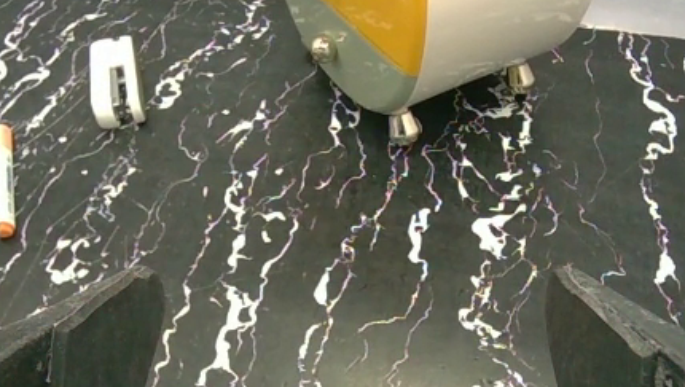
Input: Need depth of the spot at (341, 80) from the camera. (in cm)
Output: around 58 cm
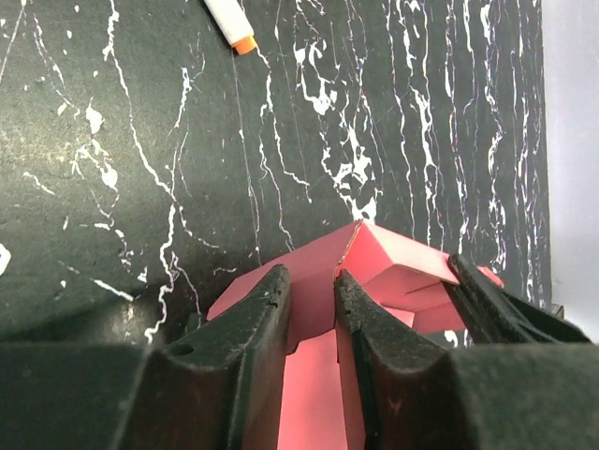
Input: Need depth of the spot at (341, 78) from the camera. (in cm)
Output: around 26 cm
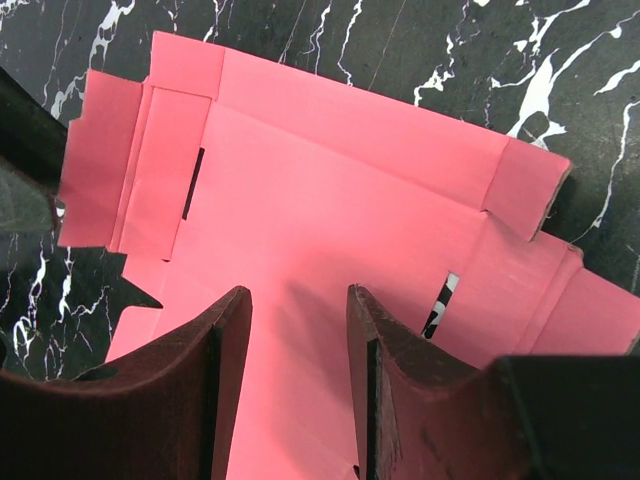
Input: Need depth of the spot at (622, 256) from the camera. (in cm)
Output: around 11 cm
